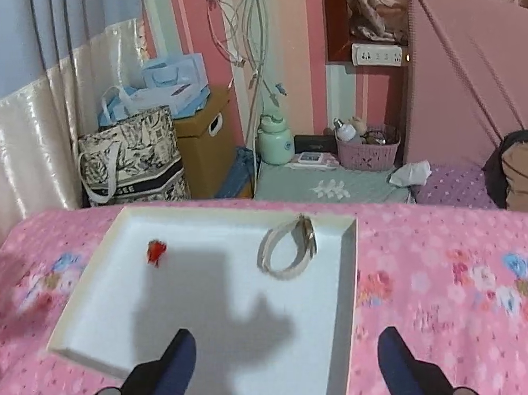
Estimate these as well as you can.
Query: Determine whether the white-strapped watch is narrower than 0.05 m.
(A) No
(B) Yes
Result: (A) No
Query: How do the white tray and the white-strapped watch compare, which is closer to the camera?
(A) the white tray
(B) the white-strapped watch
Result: (A) the white tray
